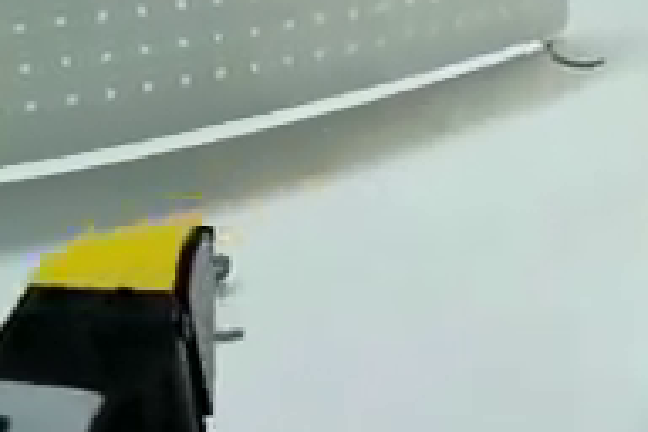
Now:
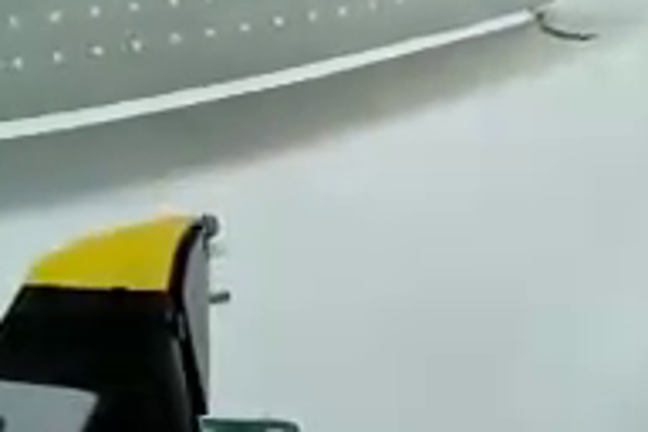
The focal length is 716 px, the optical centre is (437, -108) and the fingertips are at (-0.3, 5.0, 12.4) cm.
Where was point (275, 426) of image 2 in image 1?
out of view
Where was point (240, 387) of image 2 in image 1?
[252, 421]
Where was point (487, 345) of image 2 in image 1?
[495, 376]
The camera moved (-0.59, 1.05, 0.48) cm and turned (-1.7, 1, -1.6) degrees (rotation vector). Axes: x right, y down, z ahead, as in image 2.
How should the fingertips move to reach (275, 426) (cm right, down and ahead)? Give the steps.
Same point in image 1: out of view, so can't triangulate
Depth ≈ 19.8 cm
Right of the camera ≈ -5.8 cm
Down from the camera ≈ 19.1 cm
From the fingertips = (right, down, depth) - fingertips = (-5.8, 19.1, 19.8) - (-0.3, 5.0, 12.4) = (-5.5, 14.1, 7.4) cm
If I closed now, would that point be between the fingertips? no
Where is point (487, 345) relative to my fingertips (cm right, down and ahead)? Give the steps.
Same point in image 1: (495, 376)
Lens distortion: too large to triangulate
Depth ≈ 26.8 cm
Right of the camera ≈ 2.2 cm
Down from the camera ≈ 19.9 cm
From the fingertips = (right, down, depth) - fingertips = (2.2, 19.9, 26.8) - (-0.3, 5.0, 12.4) = (2.5, 14.9, 14.4) cm
If I closed now, would that point be between the fingertips? no
